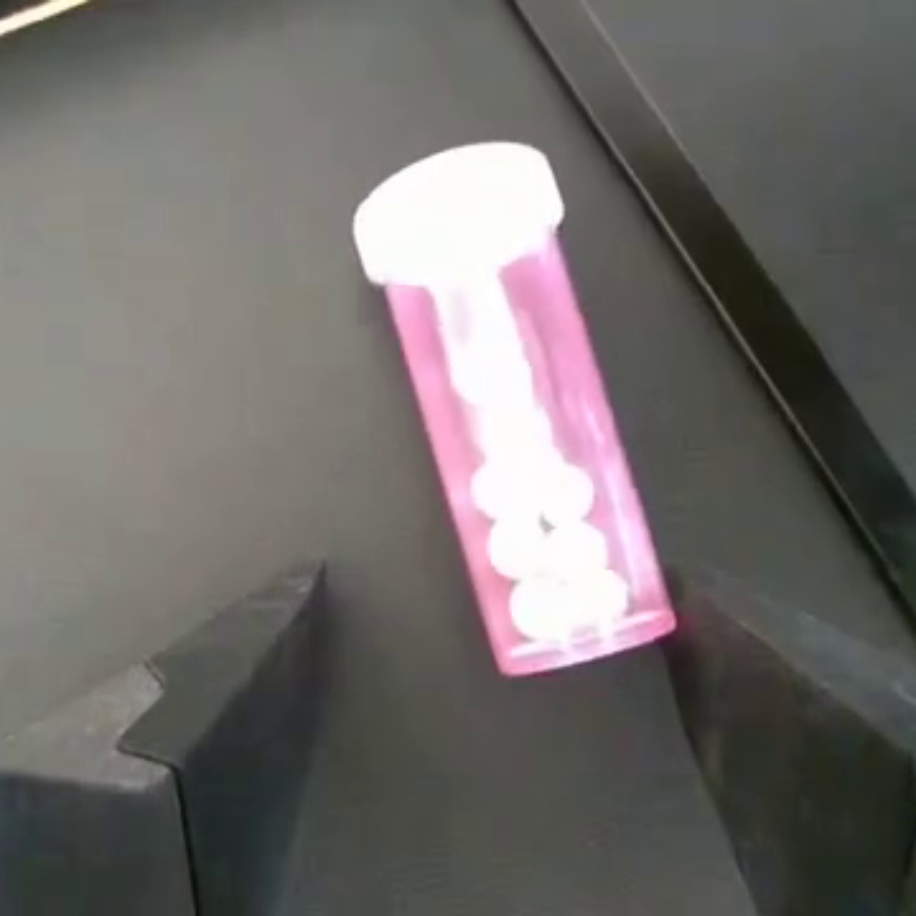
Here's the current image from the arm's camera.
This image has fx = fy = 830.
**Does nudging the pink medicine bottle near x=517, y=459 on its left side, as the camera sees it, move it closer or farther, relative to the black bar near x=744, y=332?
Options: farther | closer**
closer

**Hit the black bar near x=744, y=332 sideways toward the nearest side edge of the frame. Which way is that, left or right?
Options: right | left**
right

